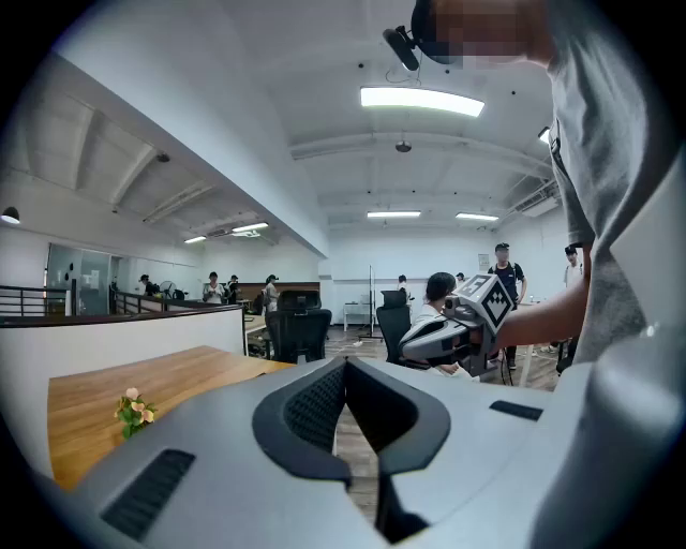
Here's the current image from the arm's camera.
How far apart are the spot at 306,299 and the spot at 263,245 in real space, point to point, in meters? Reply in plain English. Straight line: 4.85m.
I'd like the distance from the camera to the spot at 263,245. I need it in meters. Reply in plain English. About 5.17m from the camera.
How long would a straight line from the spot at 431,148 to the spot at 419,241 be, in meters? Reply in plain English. Close to 2.76m.
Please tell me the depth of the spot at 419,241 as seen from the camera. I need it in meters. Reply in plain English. The camera is 4.49m from the spot at 419,241.
